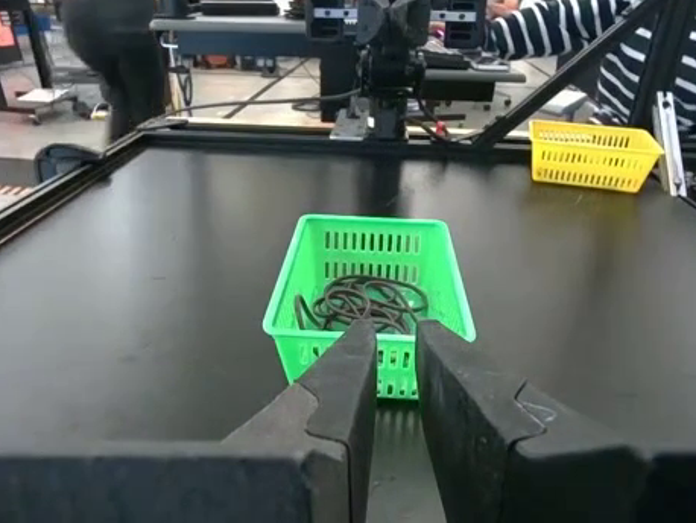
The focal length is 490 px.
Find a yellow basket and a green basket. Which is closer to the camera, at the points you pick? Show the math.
Yellow basket: at (599, 157), depth ≈ 60.3 cm
Green basket: at (389, 248), depth ≈ 39.4 cm
Compare the depths: 39.4 < 60.3
Closer: green basket
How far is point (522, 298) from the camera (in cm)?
38.2
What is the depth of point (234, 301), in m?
0.37
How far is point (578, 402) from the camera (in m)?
0.29
